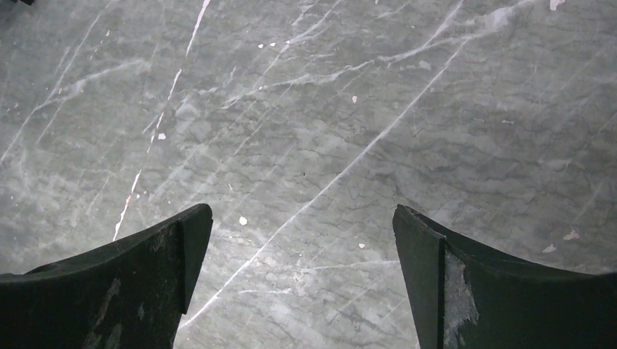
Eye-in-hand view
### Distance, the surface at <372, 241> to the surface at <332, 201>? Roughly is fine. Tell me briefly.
Just about 4 cm.

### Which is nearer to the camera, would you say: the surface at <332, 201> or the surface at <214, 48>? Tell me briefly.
I'd say the surface at <332, 201>.

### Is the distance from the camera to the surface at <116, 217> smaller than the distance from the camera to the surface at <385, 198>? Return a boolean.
false

